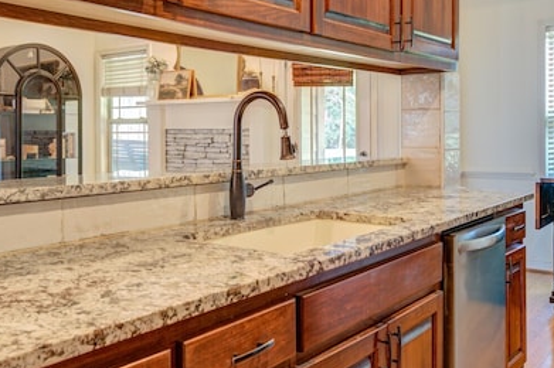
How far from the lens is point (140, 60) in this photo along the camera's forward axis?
4725 millimetres

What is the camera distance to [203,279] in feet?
4.01

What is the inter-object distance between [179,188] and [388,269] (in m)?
0.68

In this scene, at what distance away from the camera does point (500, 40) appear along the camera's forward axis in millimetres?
5452

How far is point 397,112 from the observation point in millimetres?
3308

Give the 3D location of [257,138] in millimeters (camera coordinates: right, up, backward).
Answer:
(-141, 320, -4430)

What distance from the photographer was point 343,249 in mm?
1536

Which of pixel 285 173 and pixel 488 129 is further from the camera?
pixel 488 129

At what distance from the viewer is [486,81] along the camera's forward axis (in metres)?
5.53

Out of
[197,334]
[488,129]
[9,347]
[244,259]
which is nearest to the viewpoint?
[9,347]

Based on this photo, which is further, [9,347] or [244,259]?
[244,259]

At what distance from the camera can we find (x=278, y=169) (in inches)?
93.8

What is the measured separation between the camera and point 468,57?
5.62 metres

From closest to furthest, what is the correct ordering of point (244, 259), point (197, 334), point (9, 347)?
point (9, 347), point (197, 334), point (244, 259)

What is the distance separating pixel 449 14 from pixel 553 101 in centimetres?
275

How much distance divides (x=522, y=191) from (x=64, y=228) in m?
4.62

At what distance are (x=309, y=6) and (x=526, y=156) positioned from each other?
389 centimetres

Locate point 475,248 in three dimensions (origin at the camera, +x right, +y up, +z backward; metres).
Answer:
(0.68, -0.22, -2.18)

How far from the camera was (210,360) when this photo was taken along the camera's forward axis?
43.9 inches

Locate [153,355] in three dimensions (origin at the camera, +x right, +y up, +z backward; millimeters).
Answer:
(-203, -283, -1008)

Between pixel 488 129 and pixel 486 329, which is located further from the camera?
pixel 488 129

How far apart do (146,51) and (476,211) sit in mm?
3162

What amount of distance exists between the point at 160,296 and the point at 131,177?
0.80 m
